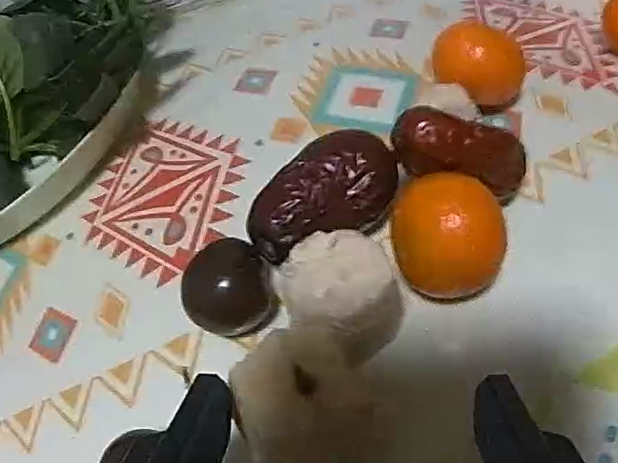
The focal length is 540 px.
If the image were flipped left-to-right, on which side of the orange at (450, 225) would the dark round fruit at (225, 291) be, right or left? Answer: right
Which side, right or left, should the arm veer to avoid clipping the orange at (450, 225)? Answer: left
